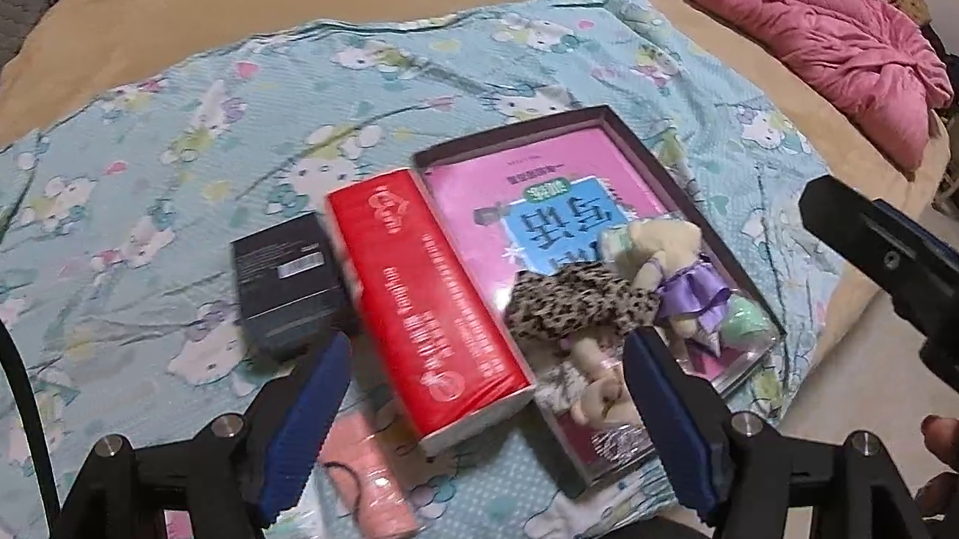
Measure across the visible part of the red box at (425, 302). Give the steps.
Actual size ≈ 6.9 cm
Edge pixels: (368, 331), (470, 280)
Size in the image = √((470 − 368)² + (331 − 280)²) = 114 px
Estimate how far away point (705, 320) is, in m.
0.28
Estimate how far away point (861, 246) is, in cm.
9.5
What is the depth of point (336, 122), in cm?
45.8
